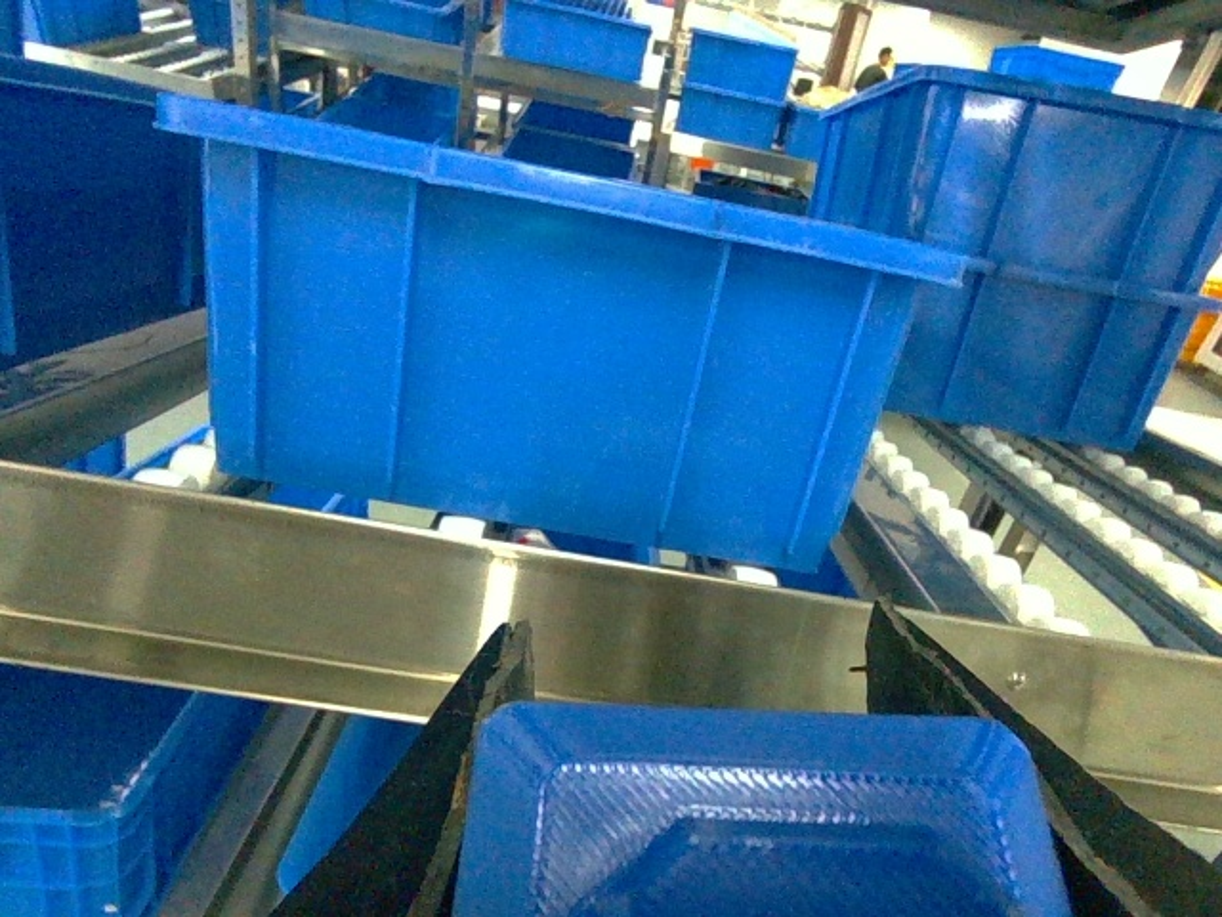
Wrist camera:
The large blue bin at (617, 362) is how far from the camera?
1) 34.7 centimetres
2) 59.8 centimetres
1)
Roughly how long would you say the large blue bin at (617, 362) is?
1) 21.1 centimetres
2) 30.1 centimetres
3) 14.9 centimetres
2)
